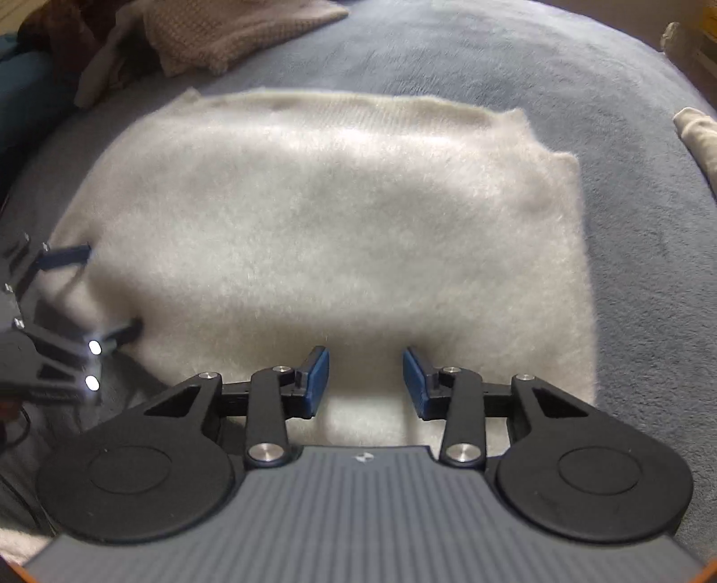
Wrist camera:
Between the surface at (x=510, y=288) and the surface at (x=396, y=12), the one more in the foreground is the surface at (x=510, y=288).
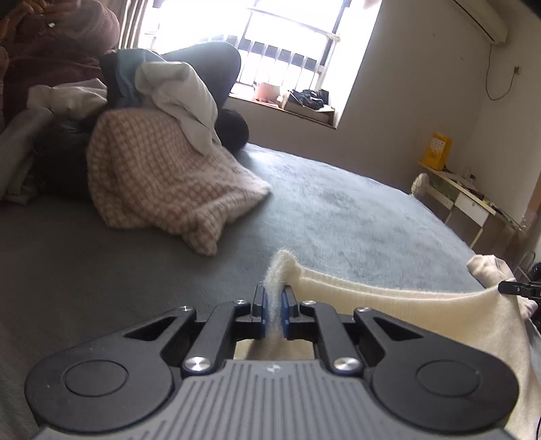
Between the surface at (x=409, y=101) and the surface at (x=99, y=319), the one more in the foreground is the surface at (x=99, y=319).
